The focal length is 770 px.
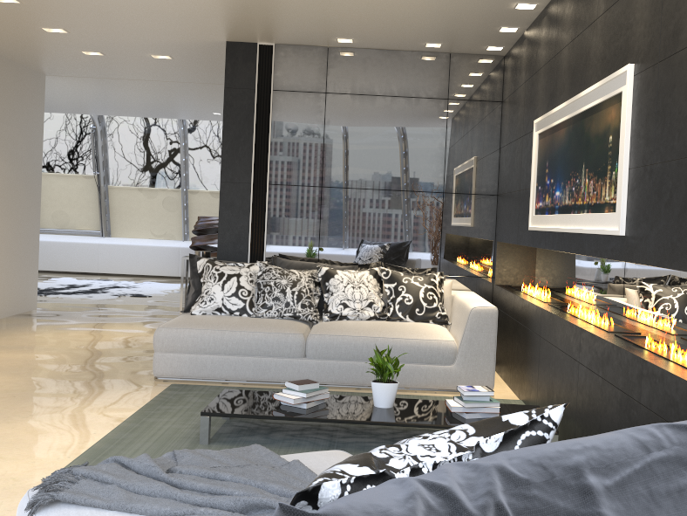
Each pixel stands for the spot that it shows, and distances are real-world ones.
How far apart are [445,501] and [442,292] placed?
19.0 ft

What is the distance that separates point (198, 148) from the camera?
14.9 m

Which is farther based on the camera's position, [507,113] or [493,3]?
[507,113]

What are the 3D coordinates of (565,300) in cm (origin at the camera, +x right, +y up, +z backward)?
(169, -33, -581)

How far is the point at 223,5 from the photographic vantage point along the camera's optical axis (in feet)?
19.6

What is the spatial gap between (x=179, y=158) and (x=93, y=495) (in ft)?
43.3

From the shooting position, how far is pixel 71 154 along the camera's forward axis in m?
15.1

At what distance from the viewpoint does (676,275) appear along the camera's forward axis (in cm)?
387

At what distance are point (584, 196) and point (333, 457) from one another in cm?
226

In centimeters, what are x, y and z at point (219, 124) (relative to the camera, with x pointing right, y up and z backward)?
(-234, 252, -1466)

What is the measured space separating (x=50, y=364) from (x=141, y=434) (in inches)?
91.0

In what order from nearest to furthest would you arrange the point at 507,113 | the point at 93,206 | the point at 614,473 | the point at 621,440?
the point at 614,473 → the point at 621,440 → the point at 507,113 → the point at 93,206

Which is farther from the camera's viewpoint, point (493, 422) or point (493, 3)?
point (493, 3)

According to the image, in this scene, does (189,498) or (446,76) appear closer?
(189,498)

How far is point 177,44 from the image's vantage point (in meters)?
7.51

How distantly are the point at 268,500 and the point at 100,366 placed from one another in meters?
4.74

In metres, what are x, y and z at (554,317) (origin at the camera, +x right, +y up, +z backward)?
(1.34, -0.38, -4.84)

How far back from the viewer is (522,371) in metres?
5.75

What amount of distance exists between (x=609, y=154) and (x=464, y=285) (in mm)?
3522

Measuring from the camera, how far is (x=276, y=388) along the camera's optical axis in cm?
582

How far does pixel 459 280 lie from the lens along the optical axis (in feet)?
23.8

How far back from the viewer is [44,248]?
15050 millimetres

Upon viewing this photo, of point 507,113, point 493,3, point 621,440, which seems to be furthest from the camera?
point 507,113
